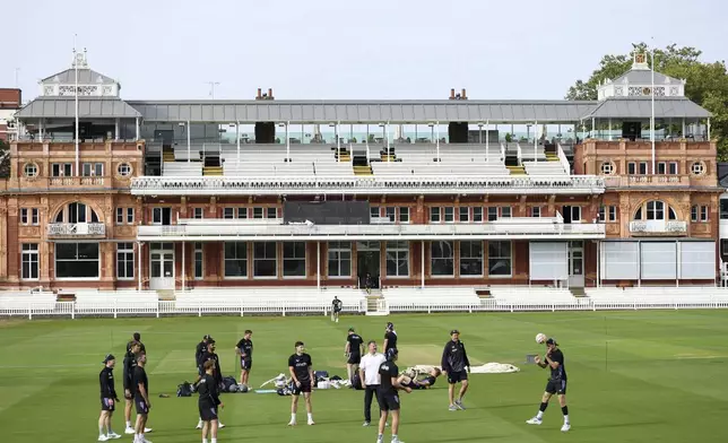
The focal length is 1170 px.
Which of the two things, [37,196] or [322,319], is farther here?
[37,196]

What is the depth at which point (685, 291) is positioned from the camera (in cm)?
7038

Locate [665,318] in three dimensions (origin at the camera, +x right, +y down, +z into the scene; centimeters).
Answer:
(1564, 502, 6081)

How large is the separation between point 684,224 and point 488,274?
13.6 m

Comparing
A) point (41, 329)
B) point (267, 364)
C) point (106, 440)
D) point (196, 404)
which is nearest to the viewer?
point (106, 440)

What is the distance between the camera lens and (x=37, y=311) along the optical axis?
6544 centimetres

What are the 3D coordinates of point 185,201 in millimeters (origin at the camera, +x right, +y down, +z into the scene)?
(-11786, -1310, 77562)

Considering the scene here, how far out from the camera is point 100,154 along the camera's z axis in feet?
257

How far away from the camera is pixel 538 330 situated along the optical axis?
53.0 meters

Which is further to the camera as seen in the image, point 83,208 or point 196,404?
point 83,208

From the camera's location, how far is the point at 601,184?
7881 centimetres

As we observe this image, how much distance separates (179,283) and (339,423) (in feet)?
169

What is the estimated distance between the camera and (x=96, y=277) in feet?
252

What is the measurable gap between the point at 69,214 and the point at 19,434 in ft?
173

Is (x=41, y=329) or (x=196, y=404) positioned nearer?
(x=196, y=404)

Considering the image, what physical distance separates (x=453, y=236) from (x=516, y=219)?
179 inches

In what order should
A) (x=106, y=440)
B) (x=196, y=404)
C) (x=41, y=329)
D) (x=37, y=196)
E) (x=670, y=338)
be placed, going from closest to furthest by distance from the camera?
(x=106, y=440)
(x=196, y=404)
(x=670, y=338)
(x=41, y=329)
(x=37, y=196)

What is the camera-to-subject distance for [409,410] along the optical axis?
29.0 meters

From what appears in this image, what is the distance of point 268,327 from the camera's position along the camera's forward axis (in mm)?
57438

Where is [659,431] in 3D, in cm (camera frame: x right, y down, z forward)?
(647, 459, 2564)

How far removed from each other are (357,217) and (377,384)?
51518mm

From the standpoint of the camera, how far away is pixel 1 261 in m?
76.8

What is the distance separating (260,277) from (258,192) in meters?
5.73
